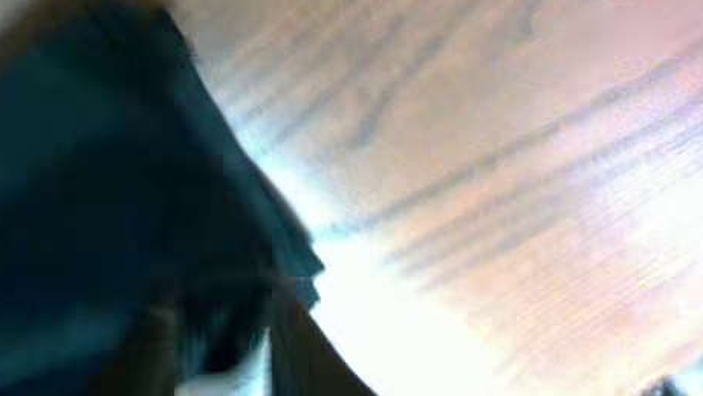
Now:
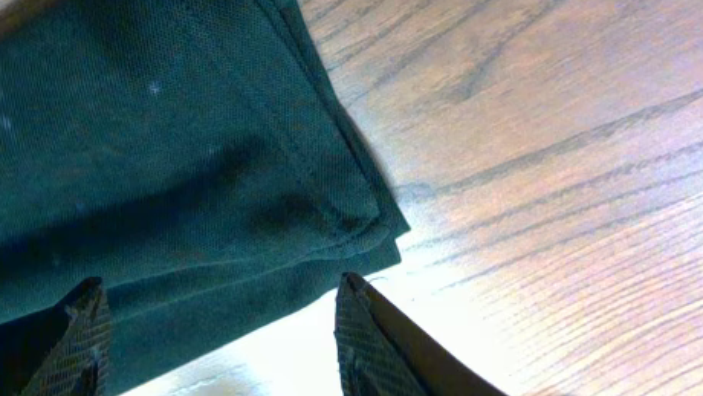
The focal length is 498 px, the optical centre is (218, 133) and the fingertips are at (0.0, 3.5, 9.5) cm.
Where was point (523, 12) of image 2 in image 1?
[401, 66]
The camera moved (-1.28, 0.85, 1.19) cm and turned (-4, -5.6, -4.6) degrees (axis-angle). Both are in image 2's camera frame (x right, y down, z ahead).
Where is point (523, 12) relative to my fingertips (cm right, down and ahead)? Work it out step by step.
In image 1: (401, 66)
Lens distortion: small
Corrected for the turn = (401, 66) rotated by (4, 5.6, 4.6) degrees = (468, 44)
Parallax in x = 468 - 523 = -55 px
Pixels from centre = 468 - 218 = 250 px
Depth = (focal length * move right - pixels from centre * move ahead) / parallax = (498 * (-1.28) - 250 * 1.19) / (-55) = (-637.44 - 297.5) / (-55) = -934.94 / (-55) = 17.0 cm
Right of the camera = (x - centre x) * depth / focal length = (523 - 218) * 17.0 / 498 = 10.4 cm
Down from the camera = (y - centre y) * depth / focal length = (12 - 133) * 17.0 / 498 = -4.1 cm
From the fingertips = (right, down, depth) - fingertips = (10.4, -4.1, 17.0) - (0.0, 3.5, 9.5) = (10.4, -7.6, 7.5) cm
Between the fingers? no
